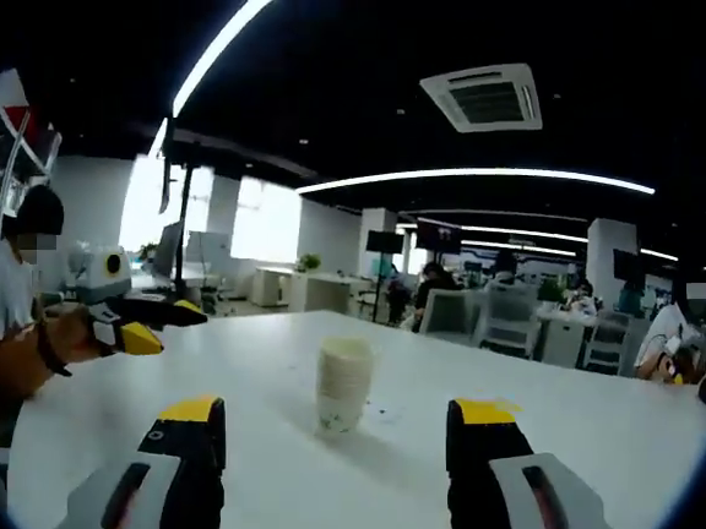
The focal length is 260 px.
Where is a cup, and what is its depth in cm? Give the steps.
Position in the image: (345, 376)
Opposite edges: (316, 384), (369, 388)
Size in the image = sqrt((369 - 316)^2 + (388 - 384)^2) = 53 px
Real size: about 6.9 cm
Depth = focal length * real size / size in the image = 260 * 6.9 / 53 = 33.8 cm
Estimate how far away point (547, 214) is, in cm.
394.1
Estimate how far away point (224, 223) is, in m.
4.873
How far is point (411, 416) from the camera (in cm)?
40.5
